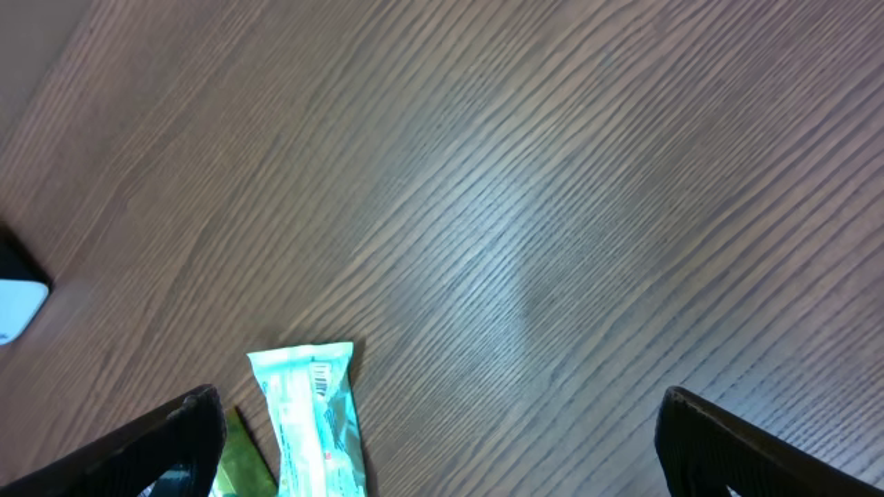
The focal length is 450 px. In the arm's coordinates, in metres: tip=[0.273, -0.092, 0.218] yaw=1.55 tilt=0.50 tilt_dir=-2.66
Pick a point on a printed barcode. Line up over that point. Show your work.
Printed barcode: pixel (321, 367)
Spot straight below the gripper: (521, 298)
Gap right in the image ≈ -0.144 m
Gap up in the image ≈ -0.053 m
Image right, in the arm's axes = (cos(yaw), sin(yaw)) = (cos(1.55), sin(1.55)) = (0.021, 1.000)
Image up, in the arm's axes = (-sin(yaw), cos(yaw)) = (-1.000, 0.021)
Move = gap right × image right + gap up × image up = -0.144 × (0.021, 1.000) + (-0.053) × (-1.000, 0.021) = (0.050, -0.145) m
Target = tip + move = (0.273, -0.092) + (0.050, -0.145) = (0.323, -0.237) m
Length of the move = √(0.050² + (-0.145)²) = 0.153 m
Lined up already (within 0.02 m)? 0.153 ≥ 0.02, so no
